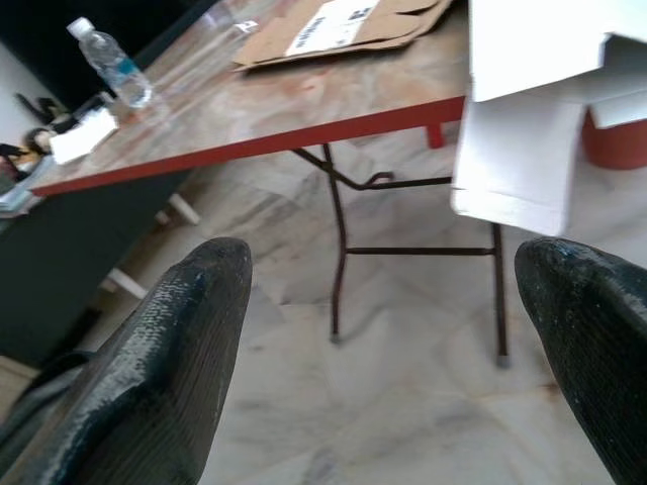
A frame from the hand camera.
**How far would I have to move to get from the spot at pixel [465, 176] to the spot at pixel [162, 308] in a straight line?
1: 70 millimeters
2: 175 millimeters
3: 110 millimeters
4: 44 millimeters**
2

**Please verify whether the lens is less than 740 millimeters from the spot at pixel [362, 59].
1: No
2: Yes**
2

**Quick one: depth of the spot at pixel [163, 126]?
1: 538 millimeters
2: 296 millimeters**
1

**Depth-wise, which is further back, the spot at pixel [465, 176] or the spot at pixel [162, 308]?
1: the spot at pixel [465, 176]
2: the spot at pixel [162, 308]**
1

